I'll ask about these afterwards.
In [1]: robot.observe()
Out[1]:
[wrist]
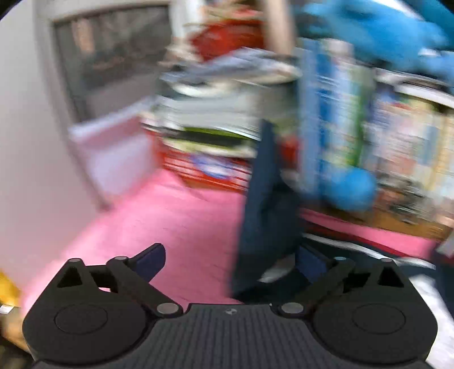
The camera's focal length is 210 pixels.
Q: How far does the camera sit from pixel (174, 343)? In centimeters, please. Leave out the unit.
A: 4.1
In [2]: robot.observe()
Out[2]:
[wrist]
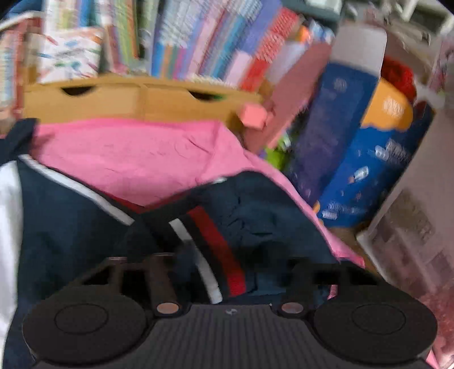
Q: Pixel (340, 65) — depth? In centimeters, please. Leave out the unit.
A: 19.0
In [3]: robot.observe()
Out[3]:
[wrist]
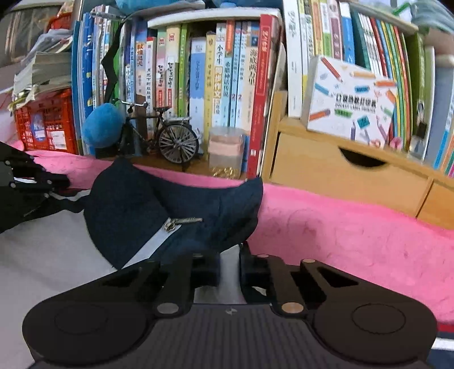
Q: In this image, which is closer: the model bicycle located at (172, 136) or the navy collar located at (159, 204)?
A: navy collar
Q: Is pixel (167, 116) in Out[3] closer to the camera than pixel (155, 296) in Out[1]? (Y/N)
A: N
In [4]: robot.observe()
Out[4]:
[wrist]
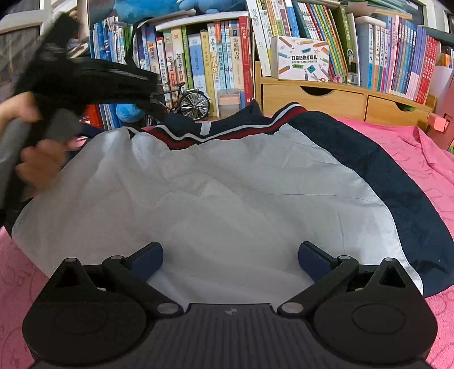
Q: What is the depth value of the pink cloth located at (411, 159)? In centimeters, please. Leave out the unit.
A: 26.9
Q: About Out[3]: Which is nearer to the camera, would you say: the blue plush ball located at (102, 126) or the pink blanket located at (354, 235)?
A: pink blanket
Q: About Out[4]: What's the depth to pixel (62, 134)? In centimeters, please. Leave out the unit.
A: 14.1
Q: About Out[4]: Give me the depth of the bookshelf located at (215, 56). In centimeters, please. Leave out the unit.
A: 38.1
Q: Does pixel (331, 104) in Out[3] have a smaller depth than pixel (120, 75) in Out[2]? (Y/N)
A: Y
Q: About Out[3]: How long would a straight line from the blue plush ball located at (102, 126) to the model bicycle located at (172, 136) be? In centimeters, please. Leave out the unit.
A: 11.5
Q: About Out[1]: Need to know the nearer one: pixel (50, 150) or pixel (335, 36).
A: pixel (335, 36)
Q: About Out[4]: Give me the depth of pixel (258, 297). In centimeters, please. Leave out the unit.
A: 11.4
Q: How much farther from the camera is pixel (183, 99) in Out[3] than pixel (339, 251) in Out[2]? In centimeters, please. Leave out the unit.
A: 10.1
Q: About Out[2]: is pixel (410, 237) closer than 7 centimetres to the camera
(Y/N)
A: N
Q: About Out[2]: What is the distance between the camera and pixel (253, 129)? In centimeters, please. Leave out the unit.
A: 33.6
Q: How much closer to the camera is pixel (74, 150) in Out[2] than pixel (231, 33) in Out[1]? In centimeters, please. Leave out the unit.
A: 7.4
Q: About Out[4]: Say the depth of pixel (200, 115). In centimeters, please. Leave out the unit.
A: 43.2
